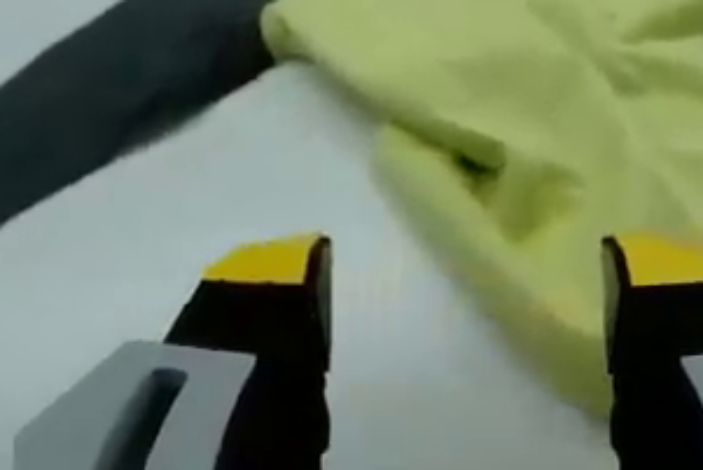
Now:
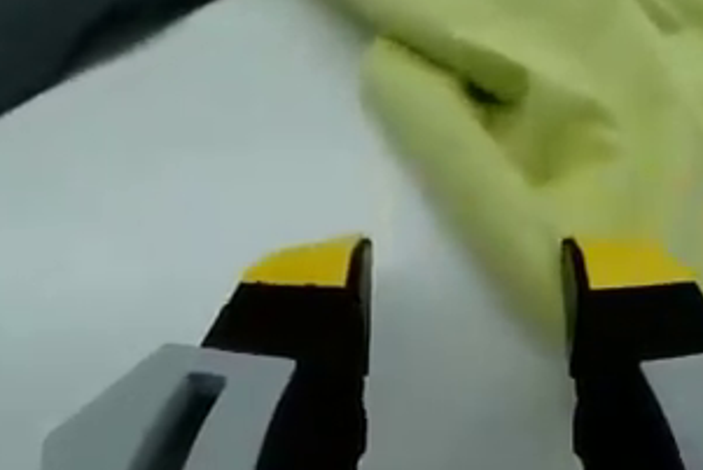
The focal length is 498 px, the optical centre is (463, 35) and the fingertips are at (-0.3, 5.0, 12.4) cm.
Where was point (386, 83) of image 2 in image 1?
[393, 165]
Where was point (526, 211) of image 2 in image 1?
[509, 267]
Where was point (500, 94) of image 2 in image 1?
[486, 164]
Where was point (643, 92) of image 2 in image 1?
[606, 153]
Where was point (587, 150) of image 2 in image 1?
[556, 207]
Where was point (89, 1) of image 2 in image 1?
[123, 91]
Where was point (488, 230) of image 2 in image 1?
[480, 290]
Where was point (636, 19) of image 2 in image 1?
[598, 89]
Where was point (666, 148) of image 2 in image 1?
[626, 200]
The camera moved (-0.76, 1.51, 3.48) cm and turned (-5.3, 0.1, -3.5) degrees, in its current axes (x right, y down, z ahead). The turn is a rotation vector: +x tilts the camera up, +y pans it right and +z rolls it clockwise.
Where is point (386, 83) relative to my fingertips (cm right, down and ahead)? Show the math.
Match in image 1: (393, 165)
Lens distortion: too large to triangulate
Estimated depth ≈ 18.0 cm
Right of the camera = (x - centre x) · depth / focal length = (386 - 463) · 18.0 / 498 = -2.8 cm
Down from the camera = (y - centre y) · depth / focal length = (83 - 35) · 18.0 / 498 = 1.7 cm
From the fingertips = (right, down, depth) - fingertips = (-2.8, 1.7, 18.0) - (-0.3, 5.0, 12.4) = (-2.5, -3.3, 5.6) cm
Between the fingers? no
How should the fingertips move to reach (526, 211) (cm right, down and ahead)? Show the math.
Match in image 1: (509, 267)
Lens distortion: noticeable, but triangulation still works here
With the camera's turn undone = (509, 267) rotated by (5.3, -0.1, 3.5) degrees = (494, 215)
Parallax in x = 494 - 526 = -32 px
Pixels from centre = 494 - 463 = 31 px
Depth = (focal length · move right - pixels from centre · move ahead) / parallax = (498 · (-0.76) - 31 · 3.48) / (-32) = (-378.48 - 107.88) / (-32) = -486.36 / (-32) = 15.2 cm
Right of the camera ≈ 2.0 cm
Down from the camera ≈ 5.6 cm
From the fingertips = (right, down, depth) - fingertips = (2.0, 5.6, 15.2) - (-0.3, 5.0, 12.4) = (2.3, 0.6, 2.8) cm
Between the fingers? no
